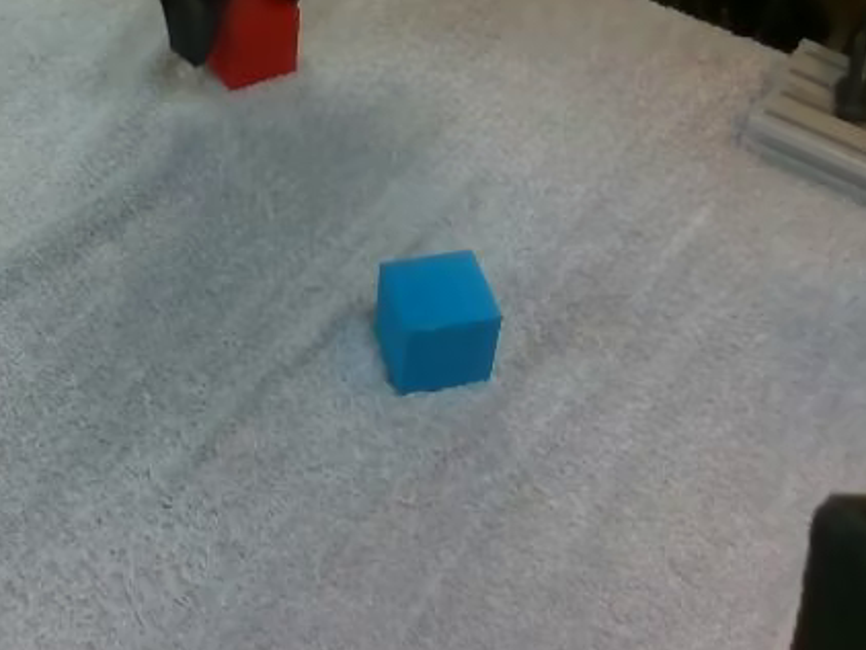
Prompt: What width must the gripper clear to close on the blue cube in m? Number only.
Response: 0.052

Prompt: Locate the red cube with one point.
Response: (253, 35)

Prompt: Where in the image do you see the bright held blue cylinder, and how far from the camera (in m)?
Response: not in this picture

